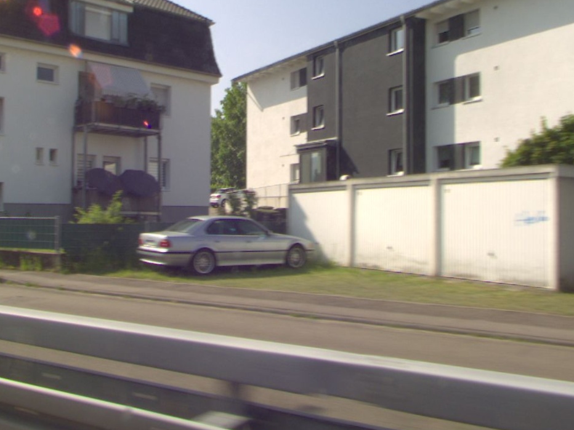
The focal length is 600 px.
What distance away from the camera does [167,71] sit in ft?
87.1

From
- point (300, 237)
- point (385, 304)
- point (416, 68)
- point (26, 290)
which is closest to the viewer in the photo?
point (385, 304)

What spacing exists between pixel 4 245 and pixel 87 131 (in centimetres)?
783

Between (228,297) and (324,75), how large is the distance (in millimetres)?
23379

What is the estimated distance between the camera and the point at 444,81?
2811 centimetres

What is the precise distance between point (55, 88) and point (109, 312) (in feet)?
52.3

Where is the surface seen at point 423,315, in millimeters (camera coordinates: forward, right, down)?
(10544, 2253, 1612)

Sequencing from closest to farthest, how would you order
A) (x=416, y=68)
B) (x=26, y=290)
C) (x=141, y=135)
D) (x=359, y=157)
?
(x=26, y=290) < (x=141, y=135) < (x=416, y=68) < (x=359, y=157)

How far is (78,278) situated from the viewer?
1412cm

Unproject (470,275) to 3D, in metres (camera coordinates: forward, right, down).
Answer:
(14.29, 4.09, 1.31)

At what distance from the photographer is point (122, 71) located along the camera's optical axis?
24.7 m

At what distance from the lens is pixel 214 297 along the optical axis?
1189cm

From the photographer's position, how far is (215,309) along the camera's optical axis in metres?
10.9

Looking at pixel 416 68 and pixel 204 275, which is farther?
pixel 416 68

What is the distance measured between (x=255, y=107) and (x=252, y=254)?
26138mm

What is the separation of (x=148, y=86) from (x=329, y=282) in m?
14.7

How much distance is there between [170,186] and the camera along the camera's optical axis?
27279 mm

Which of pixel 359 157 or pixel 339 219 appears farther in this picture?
pixel 359 157

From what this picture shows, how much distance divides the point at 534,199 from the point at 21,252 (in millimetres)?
12486

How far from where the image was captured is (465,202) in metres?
14.4

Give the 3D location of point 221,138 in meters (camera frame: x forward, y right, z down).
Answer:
(63.66, -7.06, -7.89)

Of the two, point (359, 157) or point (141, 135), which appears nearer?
point (141, 135)

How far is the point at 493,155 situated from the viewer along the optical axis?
26030 millimetres
